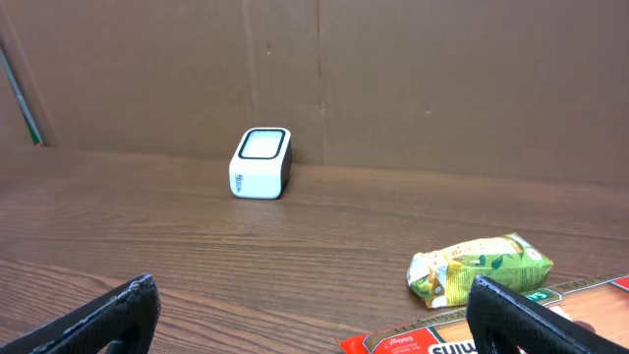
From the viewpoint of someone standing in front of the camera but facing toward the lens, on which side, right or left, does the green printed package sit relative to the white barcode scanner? left
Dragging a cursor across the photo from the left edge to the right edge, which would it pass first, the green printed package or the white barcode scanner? the white barcode scanner
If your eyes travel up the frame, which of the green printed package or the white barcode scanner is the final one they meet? the white barcode scanner
